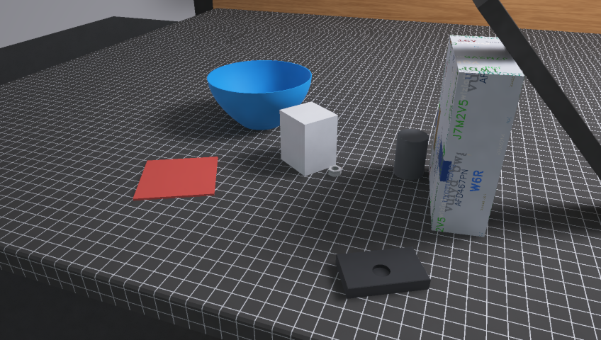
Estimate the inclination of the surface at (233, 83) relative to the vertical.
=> 27 deg.
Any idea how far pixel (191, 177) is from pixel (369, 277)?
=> 233 millimetres.
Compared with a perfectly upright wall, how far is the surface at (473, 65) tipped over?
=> 90 deg.
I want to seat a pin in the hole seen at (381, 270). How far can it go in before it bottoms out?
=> 3 millimetres.
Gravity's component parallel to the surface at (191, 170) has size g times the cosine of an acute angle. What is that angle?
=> 90 deg.
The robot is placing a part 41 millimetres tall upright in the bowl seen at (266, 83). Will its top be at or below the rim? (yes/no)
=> Yes.
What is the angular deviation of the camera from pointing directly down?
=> 60 deg.
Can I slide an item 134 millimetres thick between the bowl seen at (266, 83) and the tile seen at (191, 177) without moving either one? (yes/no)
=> No.
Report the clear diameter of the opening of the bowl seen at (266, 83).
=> 132 millimetres.
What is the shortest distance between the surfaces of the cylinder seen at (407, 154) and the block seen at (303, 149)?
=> 64 millimetres.
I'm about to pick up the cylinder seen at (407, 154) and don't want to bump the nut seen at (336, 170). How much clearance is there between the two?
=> 57 millimetres.
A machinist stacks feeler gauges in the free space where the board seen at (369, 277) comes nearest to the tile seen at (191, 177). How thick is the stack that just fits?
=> 154 millimetres.
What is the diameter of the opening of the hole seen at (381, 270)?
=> 14 millimetres.
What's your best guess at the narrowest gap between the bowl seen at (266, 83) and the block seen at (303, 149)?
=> 39 millimetres.
